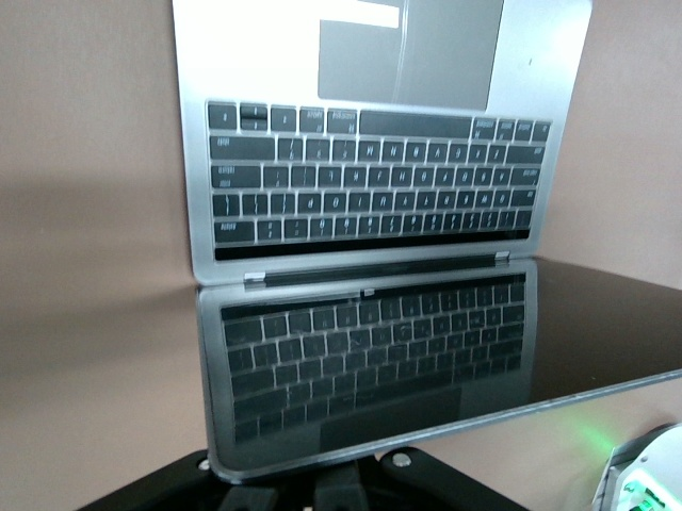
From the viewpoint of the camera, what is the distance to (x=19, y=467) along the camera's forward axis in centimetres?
29.1

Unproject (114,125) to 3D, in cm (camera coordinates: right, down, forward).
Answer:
(-13.5, -7.9, 24.1)

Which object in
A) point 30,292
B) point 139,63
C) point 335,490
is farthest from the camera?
point 30,292

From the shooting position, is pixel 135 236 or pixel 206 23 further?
pixel 135 236

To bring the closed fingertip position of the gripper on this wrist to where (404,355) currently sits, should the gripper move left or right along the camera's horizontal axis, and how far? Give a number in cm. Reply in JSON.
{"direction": "right", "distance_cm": 3.7}

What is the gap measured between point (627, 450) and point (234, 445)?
0.71 meters

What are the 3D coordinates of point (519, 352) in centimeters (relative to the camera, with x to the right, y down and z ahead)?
(7.9, 4.2, 18.6)

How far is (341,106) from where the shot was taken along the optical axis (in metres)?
0.28

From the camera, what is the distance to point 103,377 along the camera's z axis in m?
0.29

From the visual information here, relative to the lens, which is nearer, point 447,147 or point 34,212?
point 34,212

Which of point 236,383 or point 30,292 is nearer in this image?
point 236,383

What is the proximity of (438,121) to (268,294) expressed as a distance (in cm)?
17.8

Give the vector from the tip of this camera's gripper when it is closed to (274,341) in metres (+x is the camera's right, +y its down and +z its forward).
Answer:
(-0.023, -0.024, 0.032)

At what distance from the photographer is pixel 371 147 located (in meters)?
0.30

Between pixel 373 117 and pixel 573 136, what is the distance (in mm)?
197

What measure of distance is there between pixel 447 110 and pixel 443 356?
202mm

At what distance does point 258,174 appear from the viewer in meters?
0.28

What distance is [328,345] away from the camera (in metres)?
0.19

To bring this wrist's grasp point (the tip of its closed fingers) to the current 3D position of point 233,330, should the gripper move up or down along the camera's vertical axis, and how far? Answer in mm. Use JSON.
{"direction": "up", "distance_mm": 27}

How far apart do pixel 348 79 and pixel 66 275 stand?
22.2cm

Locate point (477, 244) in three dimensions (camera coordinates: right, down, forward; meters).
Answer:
(0.117, -0.014, 0.361)

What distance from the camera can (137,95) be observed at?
0.787 ft

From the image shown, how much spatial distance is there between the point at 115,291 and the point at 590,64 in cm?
40.9

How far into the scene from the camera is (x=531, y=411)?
14.2 cm

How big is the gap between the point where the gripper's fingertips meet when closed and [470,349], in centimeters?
7.5

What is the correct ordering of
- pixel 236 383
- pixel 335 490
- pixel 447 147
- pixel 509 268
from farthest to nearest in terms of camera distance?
pixel 509 268
pixel 447 147
pixel 236 383
pixel 335 490

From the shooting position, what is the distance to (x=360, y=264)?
0.33 m
